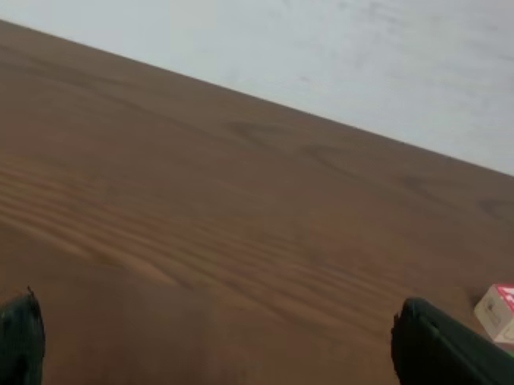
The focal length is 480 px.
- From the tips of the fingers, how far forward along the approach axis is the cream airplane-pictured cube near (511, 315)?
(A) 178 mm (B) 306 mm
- (A) 178 mm
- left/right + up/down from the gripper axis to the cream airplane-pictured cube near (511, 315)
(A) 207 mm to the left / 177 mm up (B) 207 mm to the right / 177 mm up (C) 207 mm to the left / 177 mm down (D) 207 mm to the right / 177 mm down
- (D) 207 mm to the right / 177 mm down
